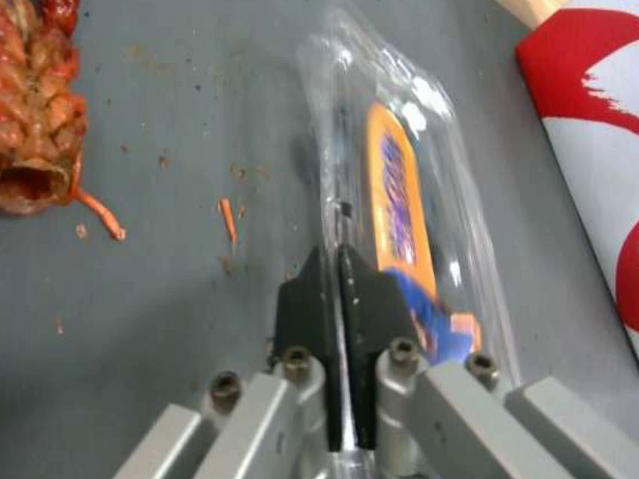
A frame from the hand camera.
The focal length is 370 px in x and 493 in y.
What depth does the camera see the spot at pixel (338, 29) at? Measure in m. 0.23m
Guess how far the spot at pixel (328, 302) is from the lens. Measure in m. 0.12m
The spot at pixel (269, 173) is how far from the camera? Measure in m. 0.17m
